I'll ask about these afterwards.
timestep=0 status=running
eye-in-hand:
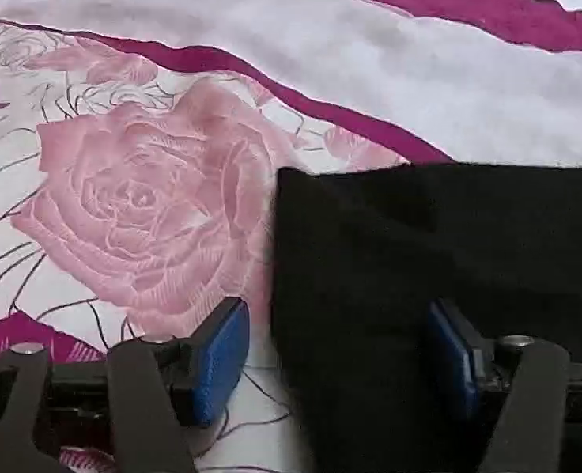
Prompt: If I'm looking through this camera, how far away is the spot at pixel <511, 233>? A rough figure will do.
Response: 7 inches

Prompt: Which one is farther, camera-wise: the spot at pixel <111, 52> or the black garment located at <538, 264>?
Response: The spot at pixel <111, 52>

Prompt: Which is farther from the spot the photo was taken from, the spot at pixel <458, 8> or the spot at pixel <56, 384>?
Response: The spot at pixel <458, 8>

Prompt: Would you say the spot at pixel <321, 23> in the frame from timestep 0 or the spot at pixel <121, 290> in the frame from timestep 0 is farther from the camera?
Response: The spot at pixel <321, 23> in the frame from timestep 0

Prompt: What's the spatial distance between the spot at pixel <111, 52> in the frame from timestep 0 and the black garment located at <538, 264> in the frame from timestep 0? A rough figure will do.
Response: 9 inches

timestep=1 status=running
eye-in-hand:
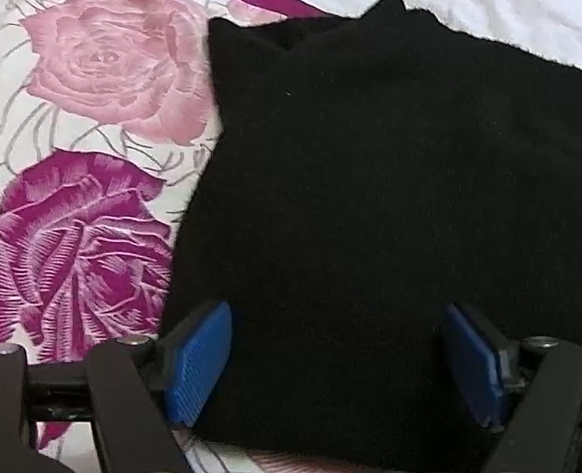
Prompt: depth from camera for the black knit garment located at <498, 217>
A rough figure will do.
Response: 8 inches

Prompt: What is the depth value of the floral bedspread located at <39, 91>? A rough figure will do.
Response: 9 inches

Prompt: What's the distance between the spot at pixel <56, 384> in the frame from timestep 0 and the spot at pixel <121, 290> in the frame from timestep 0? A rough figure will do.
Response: 2 inches

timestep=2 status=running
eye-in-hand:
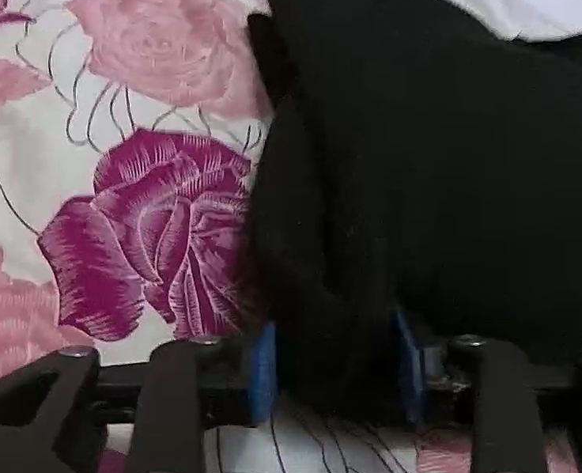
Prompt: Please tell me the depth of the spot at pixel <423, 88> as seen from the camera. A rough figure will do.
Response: 8 inches

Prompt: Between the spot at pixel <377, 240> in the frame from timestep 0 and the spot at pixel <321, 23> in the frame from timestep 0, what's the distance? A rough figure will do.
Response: 8 inches

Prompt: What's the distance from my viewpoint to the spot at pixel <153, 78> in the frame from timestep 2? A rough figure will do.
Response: 9 inches

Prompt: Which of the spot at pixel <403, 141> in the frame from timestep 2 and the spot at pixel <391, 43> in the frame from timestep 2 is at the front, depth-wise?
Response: The spot at pixel <403, 141> in the frame from timestep 2

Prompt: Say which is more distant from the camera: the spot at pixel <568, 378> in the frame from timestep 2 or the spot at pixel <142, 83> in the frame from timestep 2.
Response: The spot at pixel <142, 83> in the frame from timestep 2

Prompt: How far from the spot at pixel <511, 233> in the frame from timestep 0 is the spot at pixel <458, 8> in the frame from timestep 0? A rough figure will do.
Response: 12 inches

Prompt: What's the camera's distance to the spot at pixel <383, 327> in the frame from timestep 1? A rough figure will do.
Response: 7 inches

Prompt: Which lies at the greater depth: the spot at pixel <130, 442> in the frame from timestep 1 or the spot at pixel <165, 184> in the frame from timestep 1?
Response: The spot at pixel <165, 184> in the frame from timestep 1

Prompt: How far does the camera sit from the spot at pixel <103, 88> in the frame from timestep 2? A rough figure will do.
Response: 9 inches

